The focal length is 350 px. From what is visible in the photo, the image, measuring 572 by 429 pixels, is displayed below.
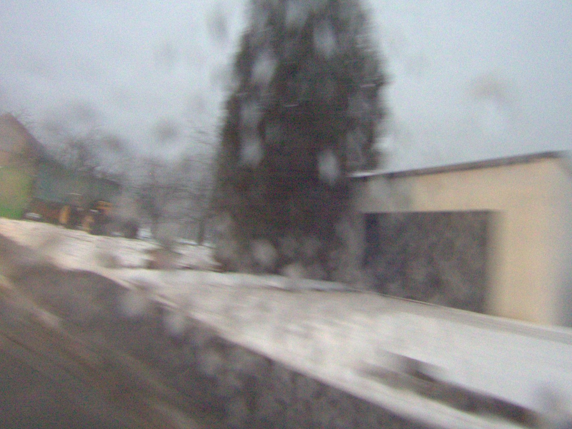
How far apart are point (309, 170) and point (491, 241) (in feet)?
14.3

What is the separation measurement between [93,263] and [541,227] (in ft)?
29.2

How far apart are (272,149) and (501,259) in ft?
17.7

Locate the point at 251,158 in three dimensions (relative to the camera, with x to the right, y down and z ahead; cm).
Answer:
(-81, -128, 846)

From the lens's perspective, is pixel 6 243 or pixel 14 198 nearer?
pixel 6 243

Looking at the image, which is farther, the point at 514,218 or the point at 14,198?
the point at 14,198

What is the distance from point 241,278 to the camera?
26.7ft

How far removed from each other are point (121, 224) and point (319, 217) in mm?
8790

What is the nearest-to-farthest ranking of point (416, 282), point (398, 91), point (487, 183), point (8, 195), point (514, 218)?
point (398, 91) < point (514, 218) < point (487, 183) < point (416, 282) < point (8, 195)

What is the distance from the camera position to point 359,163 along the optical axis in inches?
395

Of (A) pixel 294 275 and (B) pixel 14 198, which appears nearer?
(A) pixel 294 275

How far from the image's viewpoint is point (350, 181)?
9671mm

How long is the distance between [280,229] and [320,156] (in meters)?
2.03

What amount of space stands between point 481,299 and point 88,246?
10075 millimetres

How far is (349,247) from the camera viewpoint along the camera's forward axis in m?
10.4

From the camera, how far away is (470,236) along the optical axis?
7.61m

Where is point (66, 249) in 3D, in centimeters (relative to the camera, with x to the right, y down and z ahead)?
(-543, 85, 898)

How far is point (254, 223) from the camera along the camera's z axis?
8503 mm

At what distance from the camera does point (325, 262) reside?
9572mm

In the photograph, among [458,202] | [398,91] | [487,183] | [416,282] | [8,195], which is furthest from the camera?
[8,195]

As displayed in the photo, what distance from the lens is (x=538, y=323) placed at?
6.15 m

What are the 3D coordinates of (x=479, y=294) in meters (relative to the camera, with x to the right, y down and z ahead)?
(4.15, 1.64, 7.35)

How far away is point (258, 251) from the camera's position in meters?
8.44
